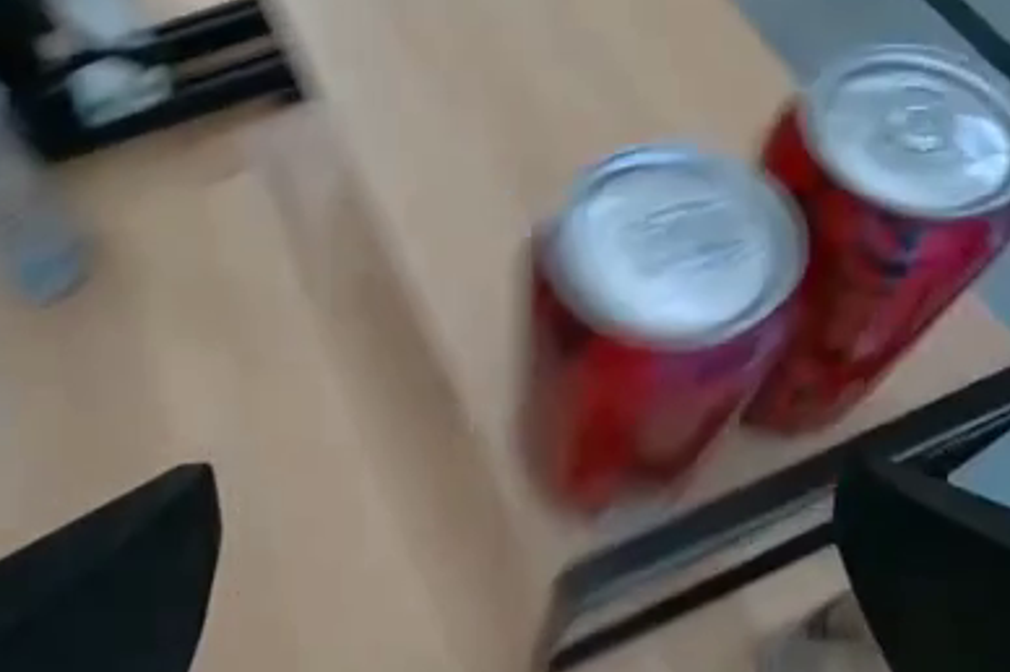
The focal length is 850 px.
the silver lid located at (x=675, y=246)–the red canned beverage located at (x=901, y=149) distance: 6 cm
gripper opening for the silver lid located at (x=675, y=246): 5 cm
